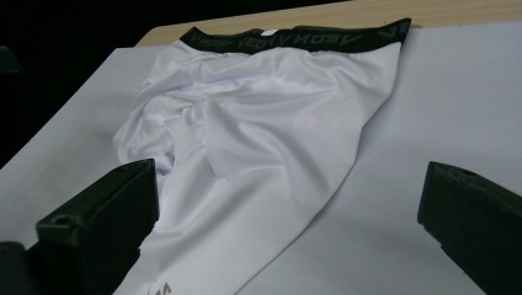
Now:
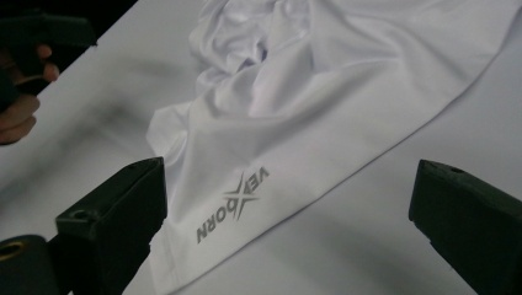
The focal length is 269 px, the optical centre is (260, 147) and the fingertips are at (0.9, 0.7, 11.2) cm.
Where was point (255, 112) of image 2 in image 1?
[160, 227]
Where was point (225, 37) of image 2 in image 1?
[140, 145]
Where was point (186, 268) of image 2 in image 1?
out of view
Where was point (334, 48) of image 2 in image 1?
[228, 158]
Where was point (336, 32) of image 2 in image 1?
[228, 144]
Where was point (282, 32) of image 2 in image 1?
[186, 141]
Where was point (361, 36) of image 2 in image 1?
[250, 146]
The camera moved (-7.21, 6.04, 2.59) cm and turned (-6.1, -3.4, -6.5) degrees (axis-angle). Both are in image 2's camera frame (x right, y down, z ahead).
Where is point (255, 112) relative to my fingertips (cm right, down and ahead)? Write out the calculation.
Same point in image 1: (160, 227)
Lens distortion: small
Without the rotation = (160, 227) rotated by (6.1, 3.4, 6.5) degrees = (173, 185)
Parallax in x = 173 - 255 = -82 px
Pixels from centre = 173 - 260 = -87 px
Depth = (focal length · move right - pixels from centre · move ahead) / parallax = (269 · (-7.21) - (-87) · 2.59) / (-82) = (-1939.49 - (-225.33)) / (-82) = -1714.16 / (-82) = 20.9 cm
Right of the camera = (x - centre x) · depth / focal length = (255 - 260) · 20.9 / 269 = -0.4 cm
Down from the camera = (y - centre y) · depth / focal length = (112 - 147) · 20.9 / 269 = -2.7 cm
Offset = (right, down, depth) - fingertips = (-0.4, -2.7, 20.9) - (0.9, 0.7, 11.2) = (-1.3, -3.4, 9.7) cm
Would the fingertips close on that exact spot? no
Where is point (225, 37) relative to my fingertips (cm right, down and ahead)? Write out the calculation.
Same point in image 1: (140, 145)
Lens distortion: small
Without the rotation = (140, 145) rotated by (6.1, 3.4, 6.5) degrees = (160, 104)
Parallax in y = 104 - 37 = 67 px
Pixels from centre = 104 - 147 = -43 px
Depth = (focal length · move down - pixels from centre · move ahead) / parallax = (269 · 6.04 - (-43) · 2.59) / 67 = (1624.76 - (-111.37)) / 67 = 1736.13 / 67 = 25.9 cm
Right of the camera = (x - centre x) · depth / focal length = (225 - 260) · 25.9 / 269 = -3.4 cm
Down from the camera = (y - centre y) · depth / focal length = (37 - 147) · 25.9 / 269 = -10.6 cm
Offset = (right, down, depth) - fingertips = (-3.4, -10.6, 25.9) - (0.9, 0.7, 11.2) = (-4.3, -11.3, 14.7) cm
Would the fingertips close on that exact spot? no
